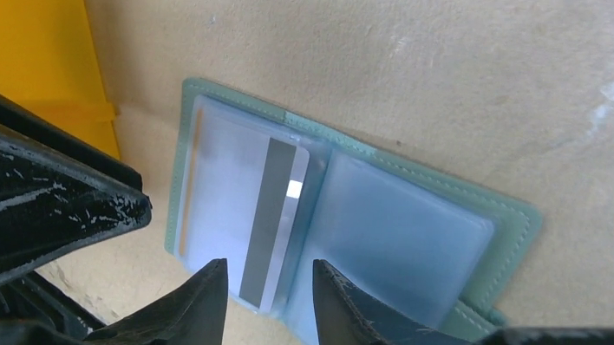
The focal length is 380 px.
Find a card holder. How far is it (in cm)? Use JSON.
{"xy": [290, 197], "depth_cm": 16.2}
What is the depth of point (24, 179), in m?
0.116
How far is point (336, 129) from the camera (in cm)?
15.3
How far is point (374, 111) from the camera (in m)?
0.143
